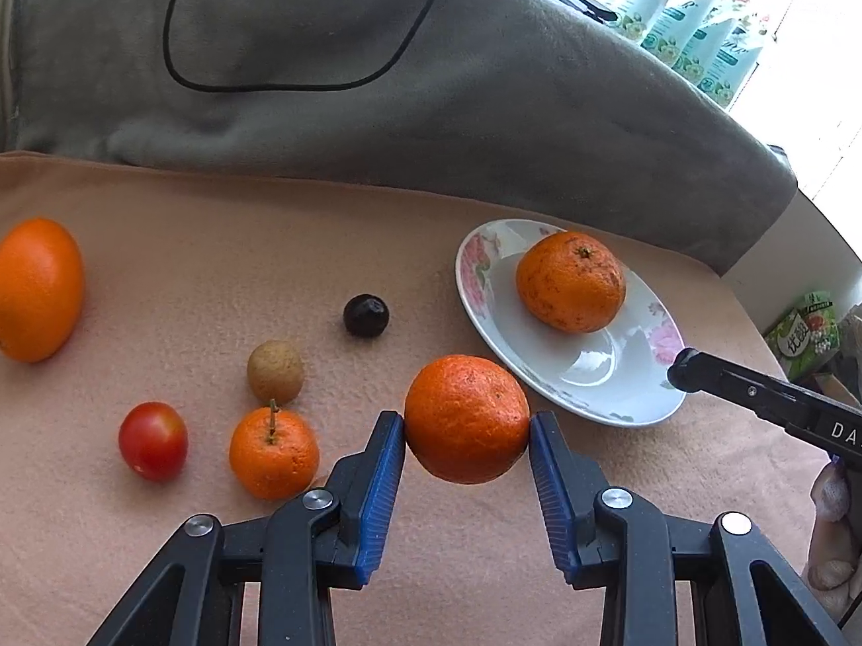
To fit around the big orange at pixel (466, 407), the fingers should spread 1.4 in.
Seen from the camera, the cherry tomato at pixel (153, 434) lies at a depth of 4.6 in.
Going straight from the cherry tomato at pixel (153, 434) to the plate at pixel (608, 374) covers 10.2 in.
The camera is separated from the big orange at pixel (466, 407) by 4.3 in.
